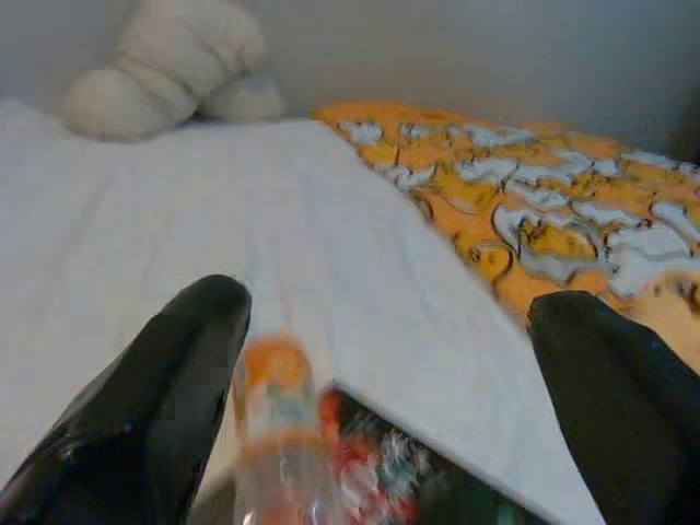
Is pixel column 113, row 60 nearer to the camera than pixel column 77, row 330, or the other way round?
pixel column 77, row 330
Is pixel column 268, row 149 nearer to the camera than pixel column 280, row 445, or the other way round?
pixel column 280, row 445
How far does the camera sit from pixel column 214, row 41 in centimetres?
91.6
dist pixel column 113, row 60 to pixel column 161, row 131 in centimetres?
16.9
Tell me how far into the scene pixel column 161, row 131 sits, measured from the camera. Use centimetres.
91.6
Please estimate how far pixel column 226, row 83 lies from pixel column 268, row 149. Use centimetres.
24.1
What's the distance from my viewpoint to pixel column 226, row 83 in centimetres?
98.9
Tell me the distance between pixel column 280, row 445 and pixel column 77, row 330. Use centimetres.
24.4
